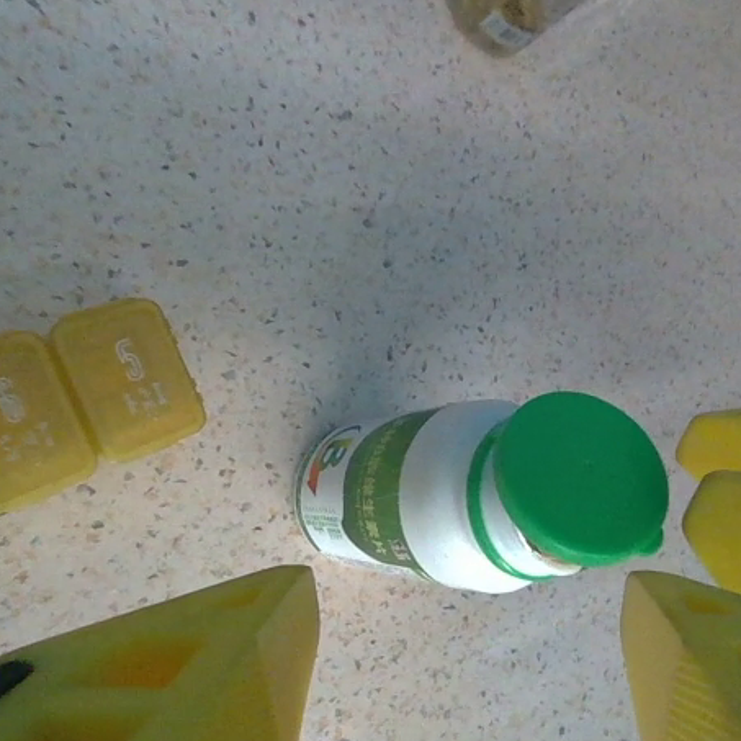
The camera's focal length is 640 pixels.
Q: Which direction, right or left, would a camera pan that heads away from the bottle at (489,496)?
A: left
Q: Would shoving the cap at (581,475) leftward bring it closer to the middle of the picture?
A: yes
Q: Pulling the bottle at (489,496) to centre it in the picture: is the leading edge its left or right side?
A: left
